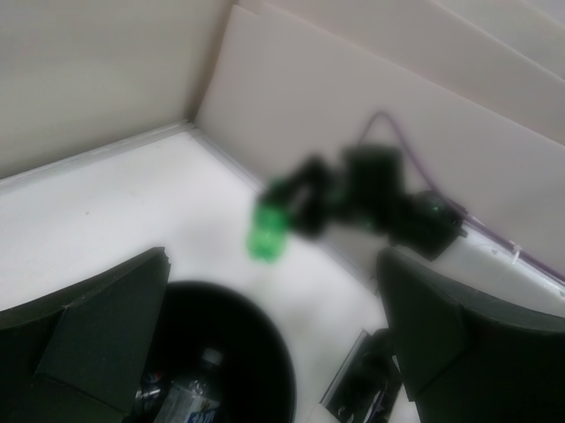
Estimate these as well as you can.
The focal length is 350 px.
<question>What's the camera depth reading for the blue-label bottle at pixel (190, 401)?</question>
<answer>Estimated at 45.2 cm.</answer>
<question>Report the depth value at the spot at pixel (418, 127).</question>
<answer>Its depth is about 74.6 cm.</answer>
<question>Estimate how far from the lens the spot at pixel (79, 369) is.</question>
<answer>The depth is 8.6 cm.</answer>
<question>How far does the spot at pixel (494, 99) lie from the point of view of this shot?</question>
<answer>Looks like 66.2 cm.</answer>
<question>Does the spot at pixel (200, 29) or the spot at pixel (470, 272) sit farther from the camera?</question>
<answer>Probably the spot at pixel (200, 29).</answer>
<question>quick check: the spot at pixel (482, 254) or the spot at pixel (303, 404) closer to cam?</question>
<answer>Looks like the spot at pixel (482, 254).</answer>
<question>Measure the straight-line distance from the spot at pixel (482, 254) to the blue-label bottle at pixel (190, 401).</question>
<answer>Best guess: 41.4 cm.</answer>
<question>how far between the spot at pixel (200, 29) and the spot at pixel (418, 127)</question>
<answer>My estimate is 57.4 cm.</answer>
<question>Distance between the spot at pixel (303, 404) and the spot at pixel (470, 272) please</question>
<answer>I get 38.5 cm.</answer>
